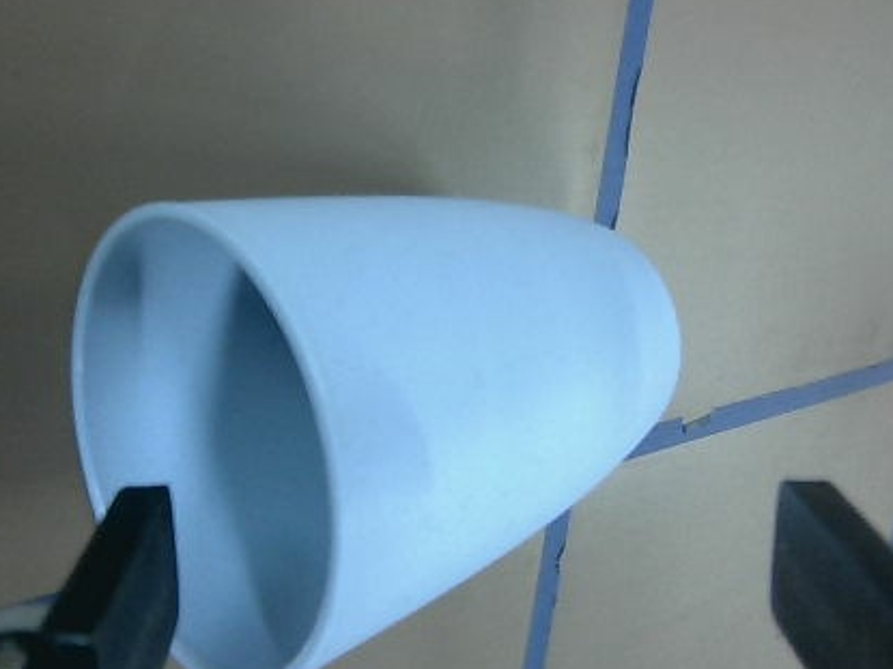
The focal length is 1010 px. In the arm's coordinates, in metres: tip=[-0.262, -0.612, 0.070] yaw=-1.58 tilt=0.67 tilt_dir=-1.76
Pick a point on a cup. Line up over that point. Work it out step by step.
Cup: at (427, 396)
Where the gripper would land: (473, 504)
Error right in the image: about -0.009 m
Error up in the image: about 0.022 m
Image right, in the arm's axes = (cos(yaw), sin(yaw)) = (cos(-1.58), sin(-1.58)) = (-0.009, -1.000)
Image up, in the arm's axes = (-sin(yaw), cos(yaw)) = (1.000, -0.009)
Move = error right * image right + error up * image up = -0.009 * (-0.009, -1.000) + 0.022 * (1.000, -0.009) = (0.022, 0.009) m
Goal = tip + move = (-0.262, -0.612) + (0.022, 0.009) = (-0.240, -0.603) m
Length of the move = sqrt(0.022^2 + 0.009^2) = 0.024 m
Already lined up (within 0.02 m)? 0.024 >= 0.02, so no
